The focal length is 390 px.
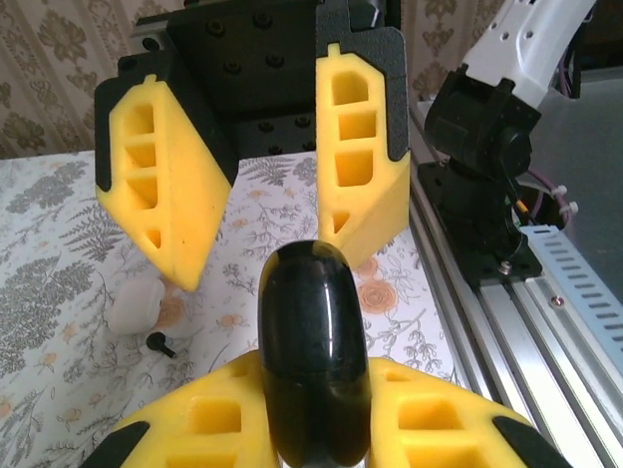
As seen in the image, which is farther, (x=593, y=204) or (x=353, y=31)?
(x=593, y=204)

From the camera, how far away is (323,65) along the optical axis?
11.1 centimetres

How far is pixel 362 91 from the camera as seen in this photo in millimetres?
112

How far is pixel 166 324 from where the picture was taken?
0.364 m

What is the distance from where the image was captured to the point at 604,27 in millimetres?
797

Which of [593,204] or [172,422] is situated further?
[593,204]

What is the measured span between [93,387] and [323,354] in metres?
0.335

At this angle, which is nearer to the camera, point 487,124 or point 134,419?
point 134,419

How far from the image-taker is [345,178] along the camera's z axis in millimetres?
113

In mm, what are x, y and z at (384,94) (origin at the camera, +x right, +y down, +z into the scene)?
(20, -39, 107)

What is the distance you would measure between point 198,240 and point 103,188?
0.033 metres

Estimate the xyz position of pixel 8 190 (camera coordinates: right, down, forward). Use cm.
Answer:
(-45.0, -6.5, 57.3)

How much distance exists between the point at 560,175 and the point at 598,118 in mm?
172

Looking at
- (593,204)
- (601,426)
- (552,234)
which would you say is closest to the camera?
(601,426)

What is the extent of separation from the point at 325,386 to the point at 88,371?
0.347 meters

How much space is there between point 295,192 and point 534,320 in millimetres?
300

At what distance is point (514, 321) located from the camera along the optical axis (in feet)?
1.089

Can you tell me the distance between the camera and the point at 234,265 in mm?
412

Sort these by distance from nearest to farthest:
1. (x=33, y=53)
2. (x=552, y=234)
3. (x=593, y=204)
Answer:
(x=552, y=234) < (x=593, y=204) < (x=33, y=53)

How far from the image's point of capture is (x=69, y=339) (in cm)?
36.2

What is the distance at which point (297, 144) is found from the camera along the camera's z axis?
0.561 ft

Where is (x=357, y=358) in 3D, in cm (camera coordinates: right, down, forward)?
(0.8, 2.2, 6.9)

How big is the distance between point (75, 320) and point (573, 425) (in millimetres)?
431
